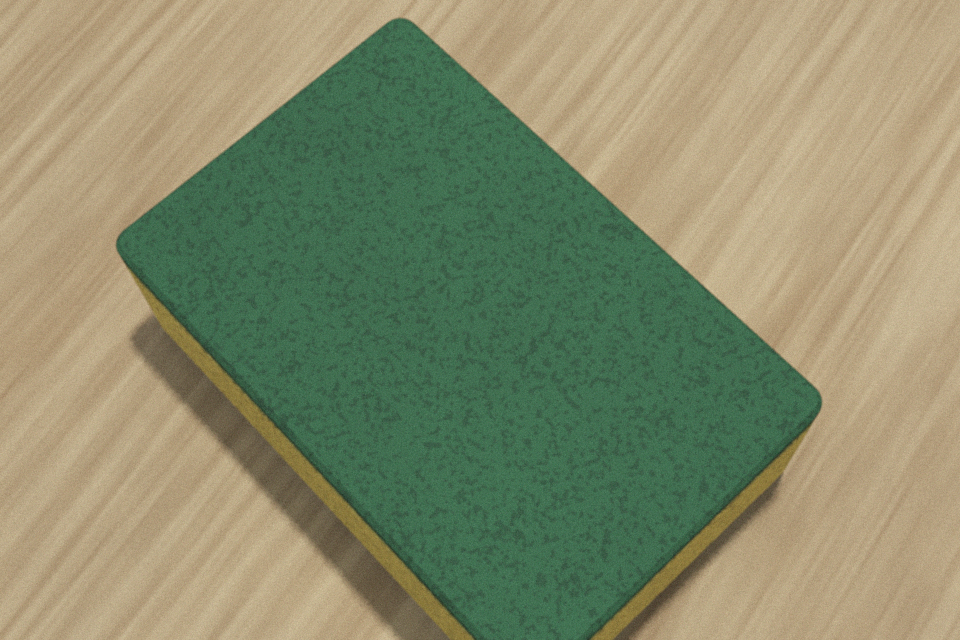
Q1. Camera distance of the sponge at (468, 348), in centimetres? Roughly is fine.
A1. 25 centimeters

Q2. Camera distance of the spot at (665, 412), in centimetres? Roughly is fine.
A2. 25 centimeters

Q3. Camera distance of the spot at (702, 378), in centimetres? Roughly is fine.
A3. 25 centimeters

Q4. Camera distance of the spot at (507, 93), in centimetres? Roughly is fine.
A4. 32 centimeters

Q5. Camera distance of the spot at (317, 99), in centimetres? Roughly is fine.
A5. 27 centimeters

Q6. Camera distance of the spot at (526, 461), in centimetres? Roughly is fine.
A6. 25 centimeters

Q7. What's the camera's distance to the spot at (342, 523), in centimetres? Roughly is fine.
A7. 28 centimeters

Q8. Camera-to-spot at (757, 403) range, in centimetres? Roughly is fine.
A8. 25 centimeters

